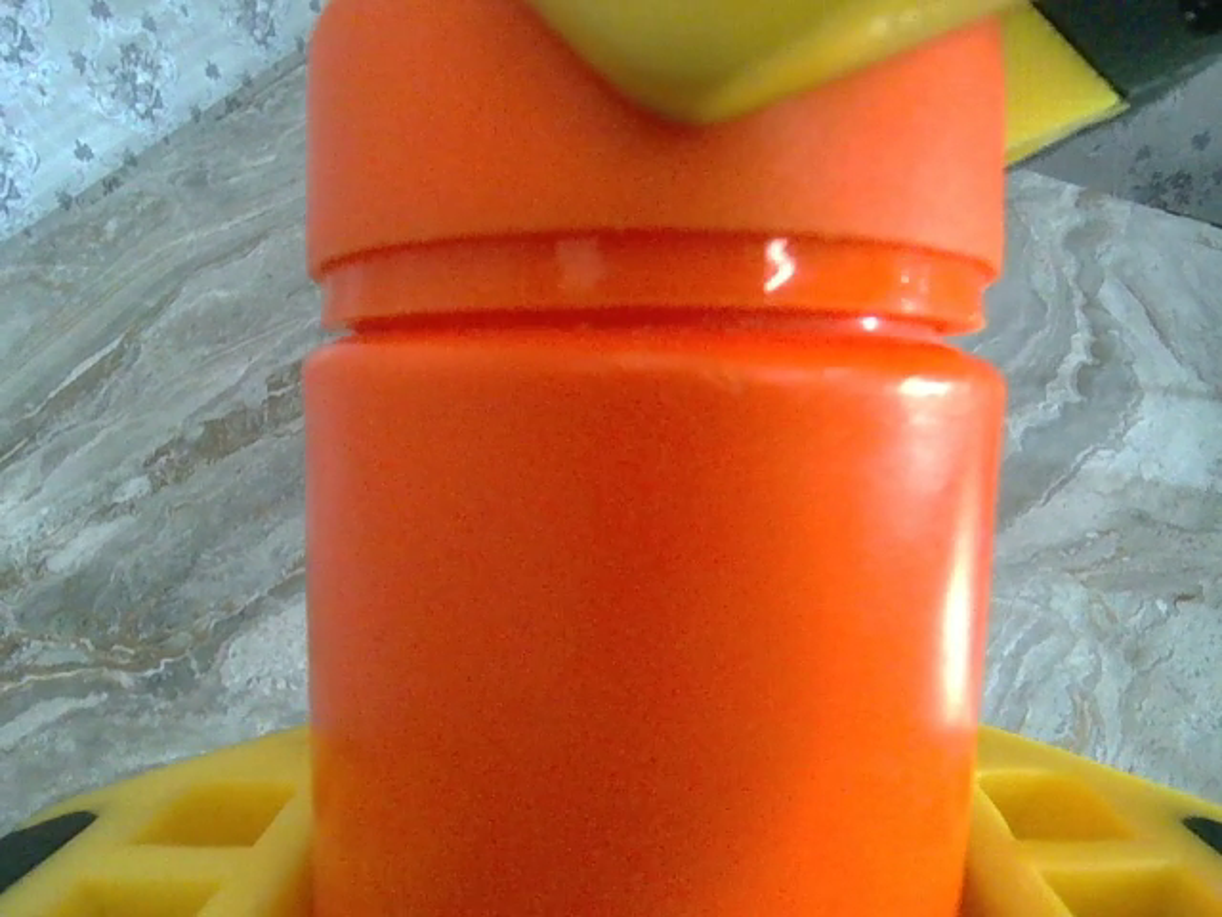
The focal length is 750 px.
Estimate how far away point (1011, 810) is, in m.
0.07
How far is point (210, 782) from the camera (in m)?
0.07
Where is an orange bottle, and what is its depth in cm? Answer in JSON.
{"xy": [655, 444], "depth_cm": 4.4}
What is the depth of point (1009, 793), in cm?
6.9
